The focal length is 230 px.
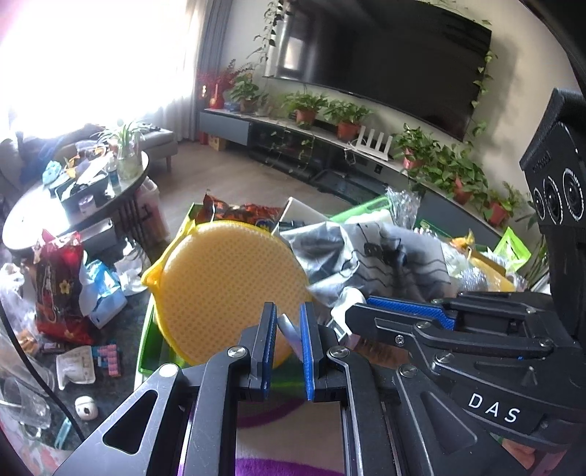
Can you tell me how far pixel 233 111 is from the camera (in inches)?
64.72

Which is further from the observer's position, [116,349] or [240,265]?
[116,349]

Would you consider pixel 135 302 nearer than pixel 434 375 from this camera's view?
No

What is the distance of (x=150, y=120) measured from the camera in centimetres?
158.5

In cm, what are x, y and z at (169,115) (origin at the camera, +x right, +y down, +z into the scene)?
(-120.4, -132.8, 169.4)

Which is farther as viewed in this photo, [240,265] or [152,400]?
[240,265]

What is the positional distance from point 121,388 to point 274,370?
1.135 ft

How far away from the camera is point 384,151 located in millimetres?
1289

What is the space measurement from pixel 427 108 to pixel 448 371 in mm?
1539

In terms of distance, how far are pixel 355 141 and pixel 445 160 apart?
0.598 m

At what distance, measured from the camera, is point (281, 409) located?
16.5 cm

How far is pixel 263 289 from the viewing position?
0.458ft

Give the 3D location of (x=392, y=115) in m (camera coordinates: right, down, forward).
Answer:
(0.658, -0.882, 1.176)

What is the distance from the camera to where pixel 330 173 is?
1436 millimetres

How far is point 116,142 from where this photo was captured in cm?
54.3

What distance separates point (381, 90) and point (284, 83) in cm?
78.6

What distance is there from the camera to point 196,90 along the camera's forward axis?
1645 mm
